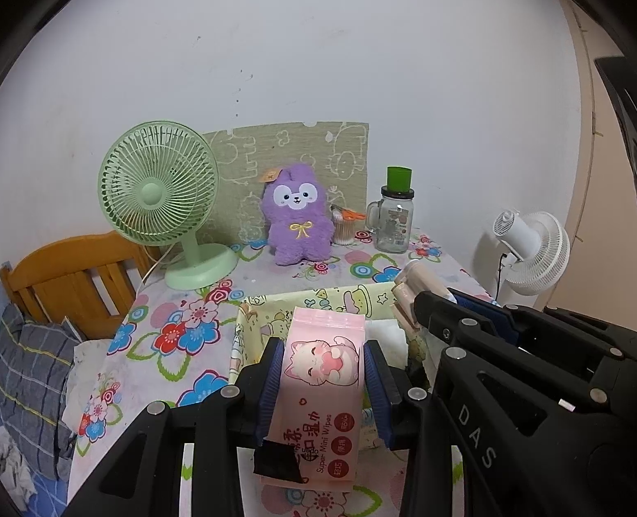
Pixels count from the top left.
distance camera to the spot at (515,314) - 0.09 m
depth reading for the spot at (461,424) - 0.05 m
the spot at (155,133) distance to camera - 0.28 m
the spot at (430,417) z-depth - 0.06 m
